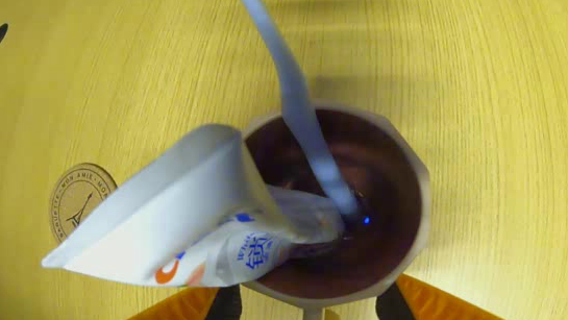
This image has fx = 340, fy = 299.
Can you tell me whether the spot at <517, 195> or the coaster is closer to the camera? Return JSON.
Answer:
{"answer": "spot at <517, 195>"}
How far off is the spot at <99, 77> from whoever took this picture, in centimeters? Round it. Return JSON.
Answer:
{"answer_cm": 27}
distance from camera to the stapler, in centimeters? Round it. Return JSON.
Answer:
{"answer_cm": null}
